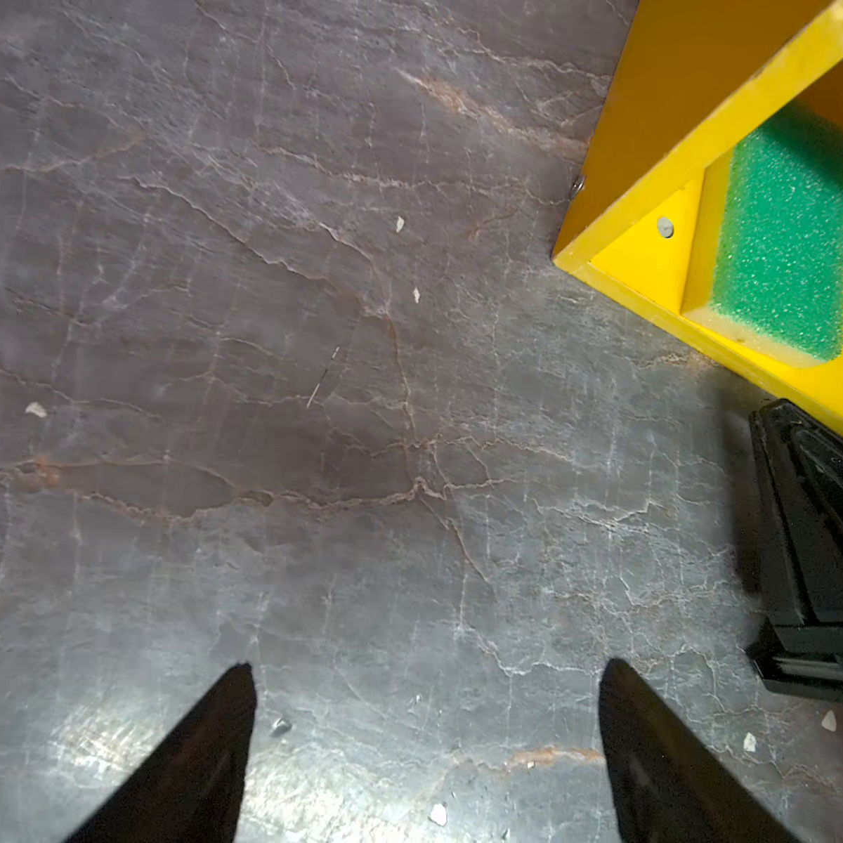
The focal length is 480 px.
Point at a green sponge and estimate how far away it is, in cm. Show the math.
Location: (766, 288)
Edges: (758, 350), (799, 107)
Size in the image = √((799 - 758)² + (350 - 107)²) = 246 px
Real size ≈ 11.3 cm
Depth = focal length × real size / size in the image = 480 × 11.3 / 246 = 22.0 cm
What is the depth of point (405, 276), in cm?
19.5
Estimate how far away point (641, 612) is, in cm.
20.3
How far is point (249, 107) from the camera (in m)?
0.188
